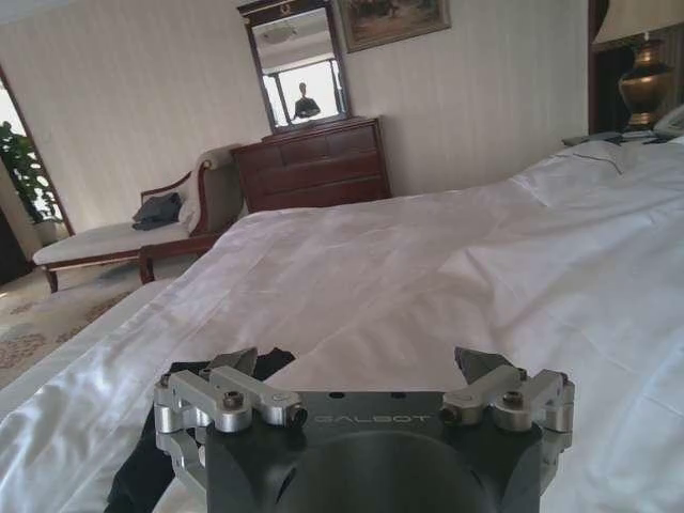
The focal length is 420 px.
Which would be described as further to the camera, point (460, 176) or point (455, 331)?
point (460, 176)

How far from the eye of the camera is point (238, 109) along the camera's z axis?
3.608 metres

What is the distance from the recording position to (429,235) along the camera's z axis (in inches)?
44.95

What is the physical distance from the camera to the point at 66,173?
13.384 ft

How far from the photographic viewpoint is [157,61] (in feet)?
11.693

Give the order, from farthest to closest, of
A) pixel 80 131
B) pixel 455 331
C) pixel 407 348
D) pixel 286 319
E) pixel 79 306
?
pixel 80 131, pixel 79 306, pixel 286 319, pixel 455 331, pixel 407 348

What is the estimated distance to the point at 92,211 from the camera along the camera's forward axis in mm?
4190

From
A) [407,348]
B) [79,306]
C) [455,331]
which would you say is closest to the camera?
[407,348]

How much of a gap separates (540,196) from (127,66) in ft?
12.131

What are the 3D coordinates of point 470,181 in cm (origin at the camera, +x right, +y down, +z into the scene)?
(113.2, -66.1, 352.7)

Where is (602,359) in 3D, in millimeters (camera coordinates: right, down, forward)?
(267, 101, 417)

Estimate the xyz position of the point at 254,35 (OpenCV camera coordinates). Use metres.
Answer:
(-0.655, -1.791, 3.327)

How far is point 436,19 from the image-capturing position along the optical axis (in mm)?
3139

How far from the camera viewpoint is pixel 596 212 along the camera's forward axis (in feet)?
1.913

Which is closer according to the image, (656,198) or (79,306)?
(656,198)

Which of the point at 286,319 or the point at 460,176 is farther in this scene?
the point at 460,176

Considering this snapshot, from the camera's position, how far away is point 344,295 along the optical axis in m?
0.908

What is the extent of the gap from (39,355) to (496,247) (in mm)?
2868

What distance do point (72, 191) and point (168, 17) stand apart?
1.961 meters

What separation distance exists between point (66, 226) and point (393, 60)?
3.578m

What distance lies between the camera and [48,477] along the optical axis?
1.821 ft

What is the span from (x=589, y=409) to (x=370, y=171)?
2874 millimetres

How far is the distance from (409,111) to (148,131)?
7.731 feet
